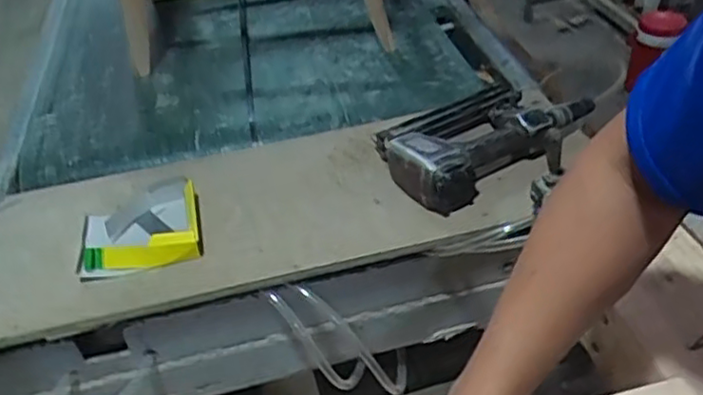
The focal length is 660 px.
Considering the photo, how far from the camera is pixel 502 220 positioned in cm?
73.4

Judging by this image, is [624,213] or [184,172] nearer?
[624,213]

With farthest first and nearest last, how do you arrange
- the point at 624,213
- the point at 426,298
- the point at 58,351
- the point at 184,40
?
the point at 184,40 > the point at 426,298 > the point at 58,351 > the point at 624,213

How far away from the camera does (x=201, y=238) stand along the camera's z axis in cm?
74.6

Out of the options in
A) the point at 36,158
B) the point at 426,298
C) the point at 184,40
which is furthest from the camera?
the point at 184,40

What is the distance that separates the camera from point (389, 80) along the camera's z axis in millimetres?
1173

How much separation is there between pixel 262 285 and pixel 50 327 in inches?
8.42

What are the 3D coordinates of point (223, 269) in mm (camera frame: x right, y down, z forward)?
(-135, 76, 702)

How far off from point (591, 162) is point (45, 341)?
0.554 metres

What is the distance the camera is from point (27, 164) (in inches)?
41.89

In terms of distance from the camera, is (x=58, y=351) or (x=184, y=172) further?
(x=184, y=172)

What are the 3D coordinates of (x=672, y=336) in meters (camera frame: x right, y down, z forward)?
(0.280, 0.122, 0.582)

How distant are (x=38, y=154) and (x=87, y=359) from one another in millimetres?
500

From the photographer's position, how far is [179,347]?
73.7 cm

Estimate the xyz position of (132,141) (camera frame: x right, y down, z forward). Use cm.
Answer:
(-36.4, -9.4, 110.2)

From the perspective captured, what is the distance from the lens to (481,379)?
18.79 inches

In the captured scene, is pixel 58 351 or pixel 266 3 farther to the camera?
pixel 266 3

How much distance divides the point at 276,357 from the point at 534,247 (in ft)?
1.355

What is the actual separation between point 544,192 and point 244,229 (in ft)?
1.103

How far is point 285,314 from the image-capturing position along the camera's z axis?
0.747m

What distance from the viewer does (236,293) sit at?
702 millimetres

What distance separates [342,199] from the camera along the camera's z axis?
80.4 cm

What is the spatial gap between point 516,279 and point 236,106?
77.9 centimetres
